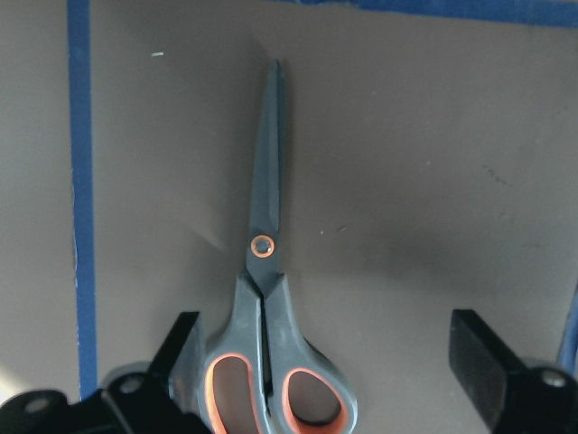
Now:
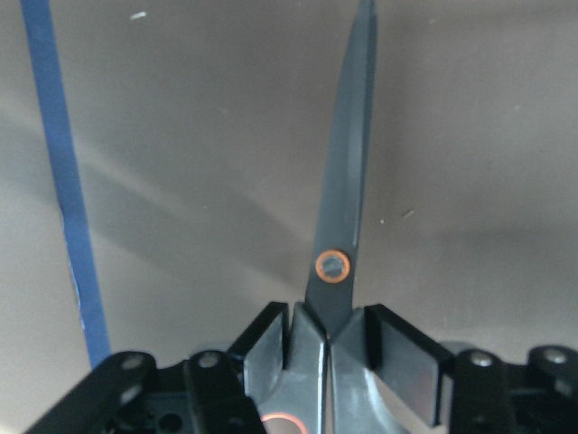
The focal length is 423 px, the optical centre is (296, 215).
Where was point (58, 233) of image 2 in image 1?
[68, 208]
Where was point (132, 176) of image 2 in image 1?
[134, 173]
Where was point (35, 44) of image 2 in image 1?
[73, 61]
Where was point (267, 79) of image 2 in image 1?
[249, 115]
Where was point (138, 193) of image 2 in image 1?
[137, 186]
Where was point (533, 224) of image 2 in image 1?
[431, 250]
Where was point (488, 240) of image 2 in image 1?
[397, 257]
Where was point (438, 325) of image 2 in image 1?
[354, 317]
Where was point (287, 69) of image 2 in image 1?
[265, 111]
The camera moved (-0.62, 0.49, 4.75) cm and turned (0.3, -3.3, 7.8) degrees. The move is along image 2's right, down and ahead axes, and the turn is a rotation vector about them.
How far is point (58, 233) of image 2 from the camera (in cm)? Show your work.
Match in image 1: (68, 208)
Lens distortion: small
With the camera's turn undone = (68, 208) rotated by (-0.3, 3.3, -7.8) degrees = (100, 239)
Shift in x = 100 - 58 = 42 px
Pixels from centre = 100 - 296 = -196 px
Depth = (focal length * move right - pixels from centre * move ahead) / shift = (423 * (-0.62) - (-196) * 4.75) / 42 = (-262.26 - (-931)) / 42 = 668.74 / 42 = 15.9 cm
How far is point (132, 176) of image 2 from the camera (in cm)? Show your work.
Match in image 1: (134, 173)
Lens distortion: small
With the camera's turn undone = (134, 173) rotated by (-0.3, 3.3, -7.8) degrees = (157, 196)
Shift in x = 157 - 132 = 25 px
Pixels from centre = 157 - 296 = -139 px
Depth = (focal length * move right - pixels from centre * move ahead) / shift = (423 * (-0.62) - (-139) * 4.75) / 25 = (-262.26 - (-660.25)) / 25 = 397.99 / 25 = 15.9 cm
